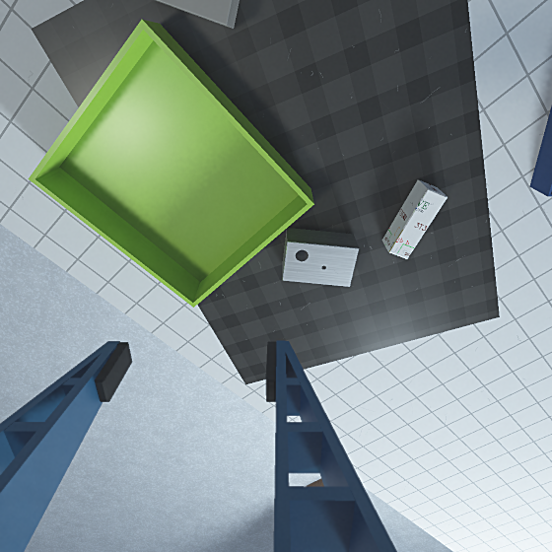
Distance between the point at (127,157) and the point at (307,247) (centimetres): 17.6
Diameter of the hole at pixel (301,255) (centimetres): 1.2
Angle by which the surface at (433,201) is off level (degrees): 0
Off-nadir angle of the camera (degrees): 31
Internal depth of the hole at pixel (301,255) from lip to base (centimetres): 1.5
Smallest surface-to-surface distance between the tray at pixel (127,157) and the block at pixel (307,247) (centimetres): 1.3
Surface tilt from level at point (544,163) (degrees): 90
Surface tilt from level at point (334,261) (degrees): 0
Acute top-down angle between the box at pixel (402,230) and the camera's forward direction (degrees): 20
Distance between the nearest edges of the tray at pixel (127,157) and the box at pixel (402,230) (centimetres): 8.5
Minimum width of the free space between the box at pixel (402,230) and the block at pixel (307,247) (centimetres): 2.9
